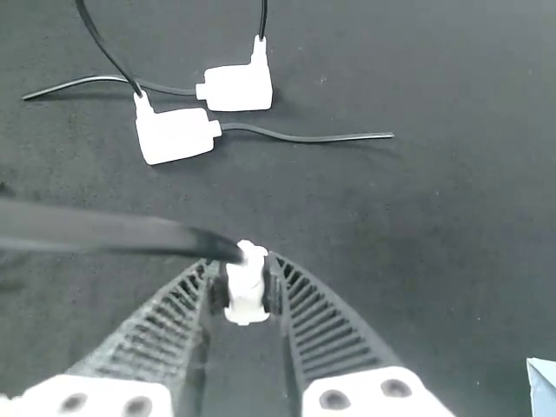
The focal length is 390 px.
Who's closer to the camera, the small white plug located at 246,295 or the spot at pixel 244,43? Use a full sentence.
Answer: In the comparison between the small white plug located at 246,295 and the spot at pixel 244,43, the closer to the camera is the small white plug located at 246,295.
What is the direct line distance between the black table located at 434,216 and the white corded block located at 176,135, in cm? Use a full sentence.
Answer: The distance from the black table located at 434,216 to the white corded block located at 176,135 is 18.3cm.
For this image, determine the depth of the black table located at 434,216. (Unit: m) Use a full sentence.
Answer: The distance from the camera to the black table located at 434,216 is 0.269m.
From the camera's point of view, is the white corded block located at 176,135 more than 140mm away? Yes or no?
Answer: Yes
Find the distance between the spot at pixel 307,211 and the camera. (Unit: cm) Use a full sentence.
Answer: From where the picture was taken, the spot at pixel 307,211 is about 26.5cm away.
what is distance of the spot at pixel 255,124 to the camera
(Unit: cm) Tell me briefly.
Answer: The spot at pixel 255,124 sits 28.5cm from the camera.
